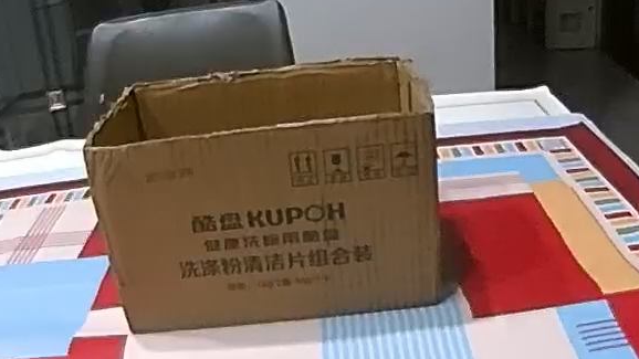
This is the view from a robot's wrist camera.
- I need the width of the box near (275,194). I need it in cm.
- 22.9 centimeters wide.
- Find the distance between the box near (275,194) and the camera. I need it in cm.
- 43.7 centimeters or so.
